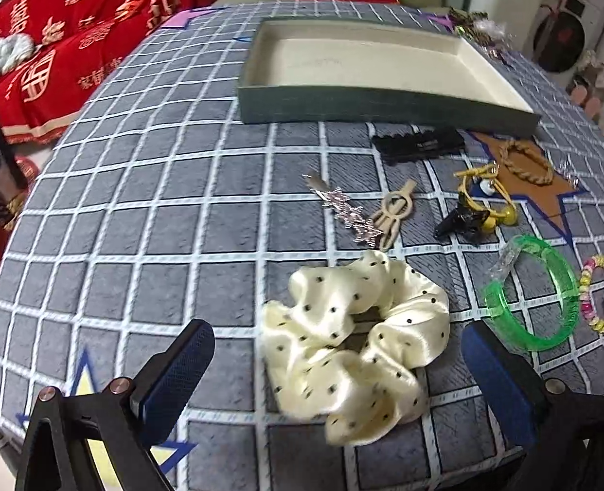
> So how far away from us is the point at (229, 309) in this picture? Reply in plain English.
Maybe 15 centimetres.
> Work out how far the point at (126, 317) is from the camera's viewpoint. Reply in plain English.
About 15 centimetres from the camera.
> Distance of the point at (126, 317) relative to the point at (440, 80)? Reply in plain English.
Approximately 37 centimetres.
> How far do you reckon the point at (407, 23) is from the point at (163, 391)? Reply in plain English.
Somewhere around 62 centimetres.
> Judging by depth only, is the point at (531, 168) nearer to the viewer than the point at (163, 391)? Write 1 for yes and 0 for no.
0
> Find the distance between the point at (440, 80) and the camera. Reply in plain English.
Its depth is about 28 centimetres.
